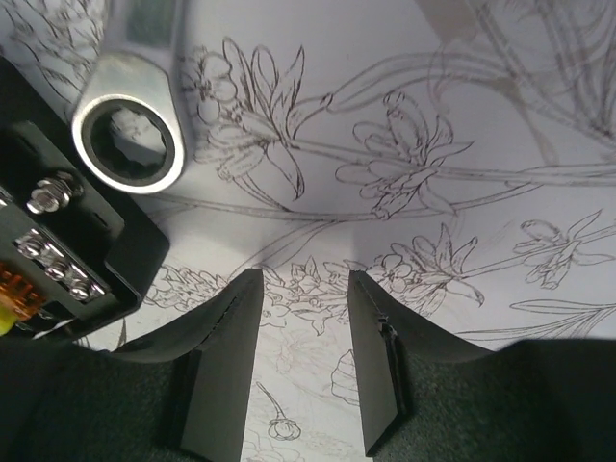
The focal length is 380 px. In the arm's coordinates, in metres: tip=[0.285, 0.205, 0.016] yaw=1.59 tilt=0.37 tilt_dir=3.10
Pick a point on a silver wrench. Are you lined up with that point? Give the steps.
Silver wrench: pixel (136, 77)
Where the gripper would land: (296, 266)
Error right in the picture ≈ -0.045 m
Error up in the picture ≈ 0.075 m
Picture right, in the arm's axes = (cos(yaw), sin(yaw)) = (cos(1.59), sin(1.59)) = (-0.019, 1.000)
Picture up, in the arm's axes = (-sin(yaw), cos(yaw)) = (-1.000, -0.019)
Move = error right × picture right + error up × picture up = -0.045 × (-0.019, 1.000) + 0.075 × (-1.000, -0.019) = (-0.074, -0.046) m
Goal = tip + move = (0.285, 0.205) + (-0.074, -0.046) = (0.211, 0.159) m
Distance to move = √((-0.074)² + (-0.046)²) = 0.087 m
Lined up (within 0.02 m)? 0.087 ≥ 0.02, so no
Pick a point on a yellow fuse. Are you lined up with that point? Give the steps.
Yellow fuse: pixel (22, 302)
Where the gripper would land: (296, 266)
Error right in the picture ≈ -0.091 m
Error up in the picture ≈ 0.008 m (measured in the arm's xy plane; from this camera angle, the point appears below the landing spot)
Picture right, in the arm's axes = (cos(yaw), sin(yaw)) = (cos(1.59), sin(1.59)) = (-0.019, 1.000)
Picture up, in the arm's axes = (-sin(yaw), cos(yaw)) = (-1.000, -0.019)
Move = error right × picture right + error up × picture up = -0.091 × (-0.019, 1.000) + 0.008 × (-1.000, -0.019) = (-0.006, -0.091) m
Goal = tip + move = (0.285, 0.205) + (-0.006, -0.091) = (0.279, 0.114) m
Distance to move = √((-0.006)² + (-0.091)²) = 0.091 m
Lined up (within 0.02 m)? 0.091 ≥ 0.02, so no
